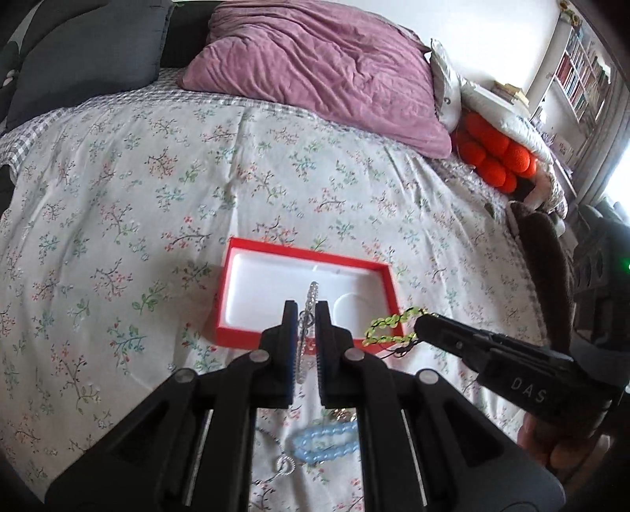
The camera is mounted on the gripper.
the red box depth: 20.0 cm.
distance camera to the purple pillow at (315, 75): 49.7 cm.
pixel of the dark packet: No dark packet in view.
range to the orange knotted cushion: 64.8 cm.
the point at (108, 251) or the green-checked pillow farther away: Not in view.
